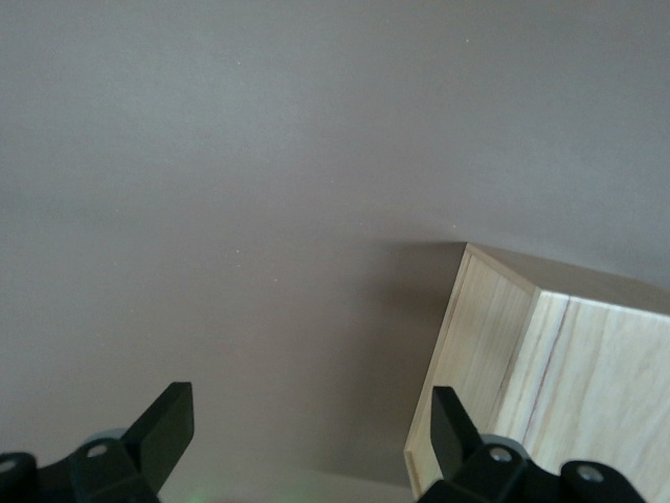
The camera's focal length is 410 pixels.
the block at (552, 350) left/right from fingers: Right by 8.2 inches.
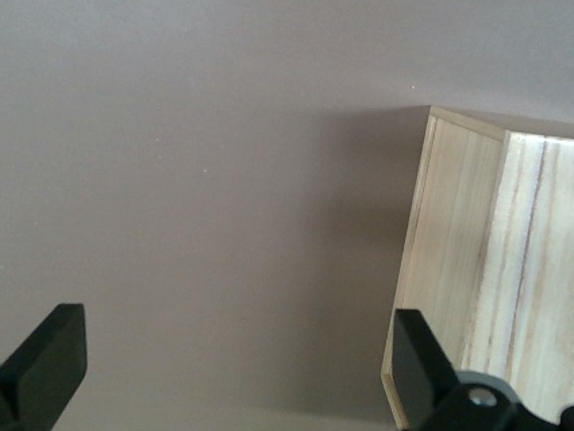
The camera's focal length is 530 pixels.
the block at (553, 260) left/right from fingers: Right by 9.1 inches.
